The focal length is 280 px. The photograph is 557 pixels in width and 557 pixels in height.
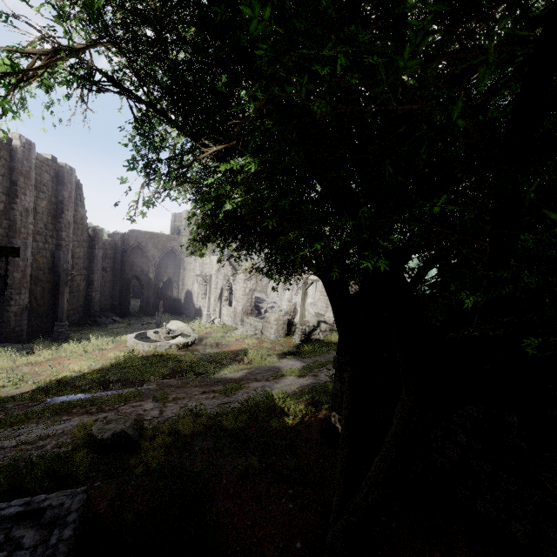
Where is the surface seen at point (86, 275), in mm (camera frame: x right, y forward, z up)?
(-17205, 24969, 273)

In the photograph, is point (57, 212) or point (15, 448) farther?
point (57, 212)

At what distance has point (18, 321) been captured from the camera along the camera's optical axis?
55.6 ft

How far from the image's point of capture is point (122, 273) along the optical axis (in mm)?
31375

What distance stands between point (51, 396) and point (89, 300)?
17.8 m

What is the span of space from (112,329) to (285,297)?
920 inches

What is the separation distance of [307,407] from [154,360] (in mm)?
8858

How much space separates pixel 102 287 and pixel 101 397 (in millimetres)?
20928

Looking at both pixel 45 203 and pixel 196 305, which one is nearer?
pixel 45 203

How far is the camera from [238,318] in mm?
24375

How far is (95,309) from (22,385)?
656 inches

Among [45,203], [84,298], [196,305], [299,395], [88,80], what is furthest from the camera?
[196,305]

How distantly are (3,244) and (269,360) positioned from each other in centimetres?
1657

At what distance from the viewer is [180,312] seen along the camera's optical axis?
3603 centimetres

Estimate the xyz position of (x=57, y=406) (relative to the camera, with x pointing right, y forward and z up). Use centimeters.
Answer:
(-767, 968, -446)

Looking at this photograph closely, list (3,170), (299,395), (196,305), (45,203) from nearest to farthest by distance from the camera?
(299,395)
(3,170)
(45,203)
(196,305)

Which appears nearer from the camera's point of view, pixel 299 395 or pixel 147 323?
pixel 299 395

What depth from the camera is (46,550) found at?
4301 millimetres

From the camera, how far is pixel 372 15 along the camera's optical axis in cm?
187

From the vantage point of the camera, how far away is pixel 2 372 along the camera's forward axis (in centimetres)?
1234

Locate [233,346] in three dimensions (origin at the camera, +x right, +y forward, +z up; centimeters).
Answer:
(-293, 1819, -446)

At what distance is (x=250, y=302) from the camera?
24609 mm

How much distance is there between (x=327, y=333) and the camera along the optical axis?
77.1ft
